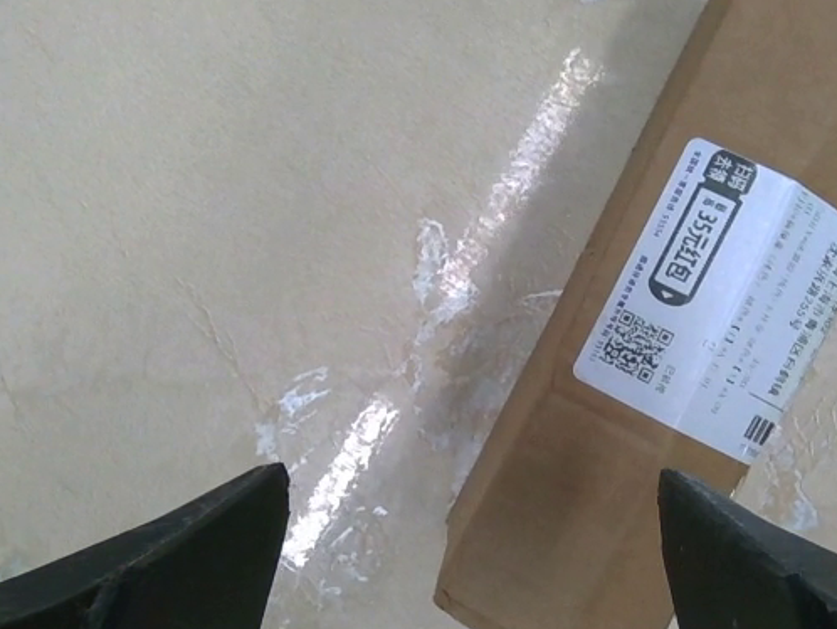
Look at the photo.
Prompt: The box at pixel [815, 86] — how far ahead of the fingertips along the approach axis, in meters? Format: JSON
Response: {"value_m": 0.095}

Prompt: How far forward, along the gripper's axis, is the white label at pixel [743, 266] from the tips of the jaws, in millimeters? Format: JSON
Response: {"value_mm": 62}

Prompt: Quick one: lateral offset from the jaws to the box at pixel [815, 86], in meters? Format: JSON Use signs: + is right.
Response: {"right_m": 0.093}

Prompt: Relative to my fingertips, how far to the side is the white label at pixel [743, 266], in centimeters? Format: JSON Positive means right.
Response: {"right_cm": 7.4}

